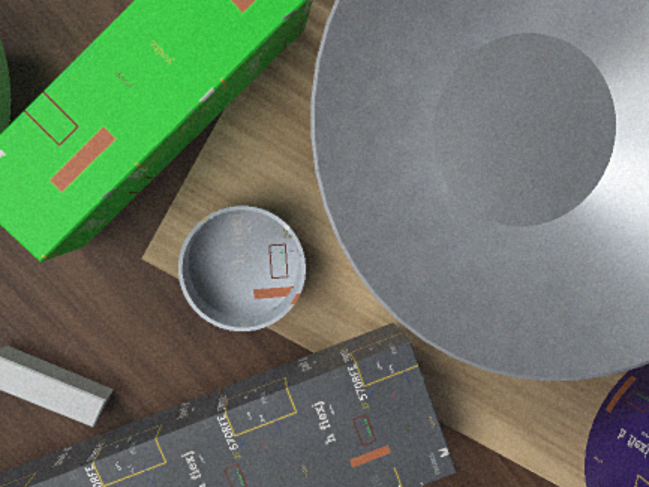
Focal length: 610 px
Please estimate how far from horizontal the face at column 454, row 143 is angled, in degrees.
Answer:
roughly 0°
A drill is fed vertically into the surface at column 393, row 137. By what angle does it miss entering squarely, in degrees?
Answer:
roughly 38°
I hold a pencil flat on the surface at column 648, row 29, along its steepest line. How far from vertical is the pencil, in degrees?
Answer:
roughly 52°
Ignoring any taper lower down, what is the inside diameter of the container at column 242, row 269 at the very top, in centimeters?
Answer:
roughly 5.3 cm
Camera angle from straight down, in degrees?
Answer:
roughly 8°
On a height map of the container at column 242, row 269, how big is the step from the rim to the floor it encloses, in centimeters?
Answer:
roughly 2.0 cm
